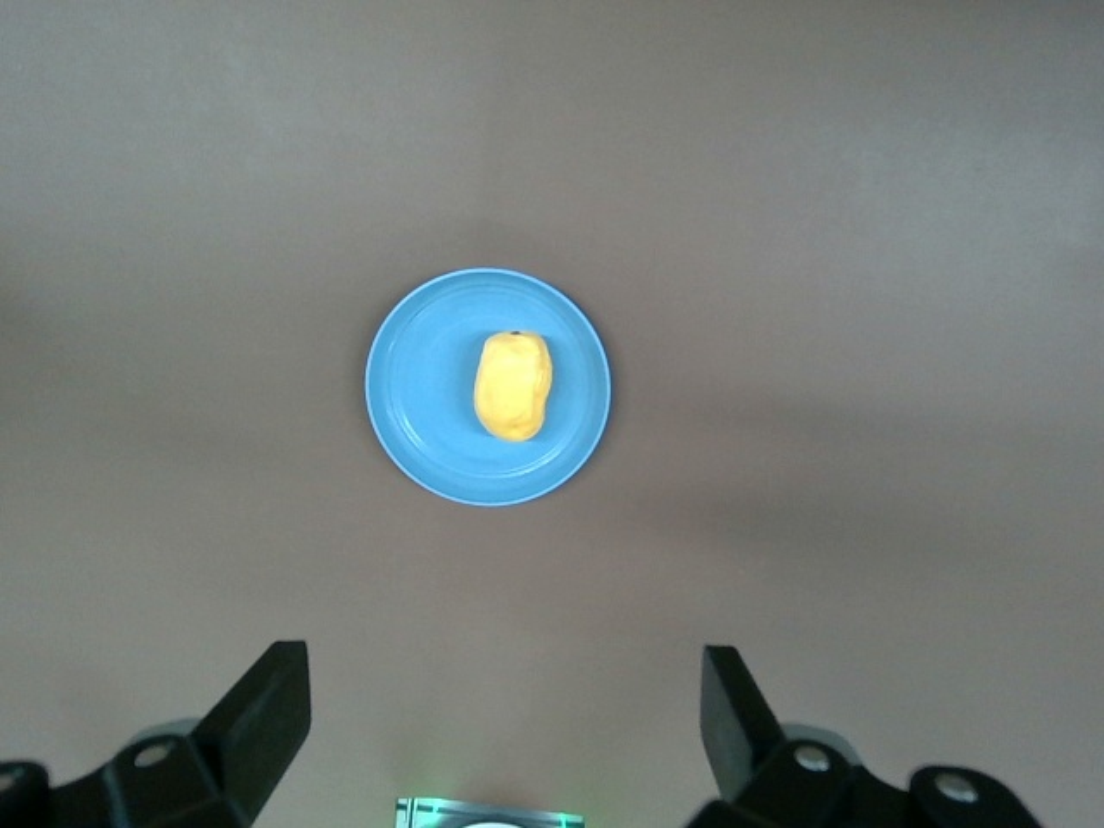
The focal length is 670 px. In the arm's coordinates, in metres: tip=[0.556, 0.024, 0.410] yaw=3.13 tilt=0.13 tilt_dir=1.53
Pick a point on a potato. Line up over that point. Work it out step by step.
Potato: at (514, 363)
Spot straight below the gripper: (538, 376)
Gap right in the image ≈ -0.018 m
Gap up in the image ≈ 0.012 m
Image right, in the arm's axes = (cos(yaw), sin(yaw)) = (cos(3.13), sin(3.13)) = (-1.000, 0.012)
Image up, in the arm's axes = (-sin(yaw), cos(yaw)) = (-0.012, -1.000)
Move = gap right · image right + gap up · image up = -0.018 · (-1.000, 0.012) + 0.012 · (-0.012, -1.000) = (0.018, -0.012) m
Goal = tip + move = (0.556, 0.024) + (0.018, -0.012) = (0.574, 0.012) m
Distance to move = √(0.018² + (-0.012)²) = 0.022 m
Lined up already (within 0.02 m)? 0.022 ≥ 0.02, so no
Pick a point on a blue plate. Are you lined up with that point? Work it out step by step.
Blue plate: at (426, 349)
Spot straight below the gripper: (538, 376)
Gap right in the image ≈ -0.093 m
Gap up in the image ≈ 0.018 m
Image right, in the arm's axes = (cos(yaw), sin(yaw)) = (cos(3.13), sin(3.13)) = (-1.000, 0.012)
Image up, in the arm's axes = (-sin(yaw), cos(yaw)) = (-0.012, -1.000)
Move = gap right · image right + gap up · image up = -0.093 · (-1.000, 0.012) + 0.018 · (-0.012, -1.000) = (0.093, -0.019) m
Goal = tip + move = (0.556, 0.024) + (0.093, -0.019) = (0.649, 0.005) m
Distance to move = √(0.093² + (-0.019)²) = 0.095 m
Lined up (within 0.02 m)? 0.095 ≥ 0.02, so no
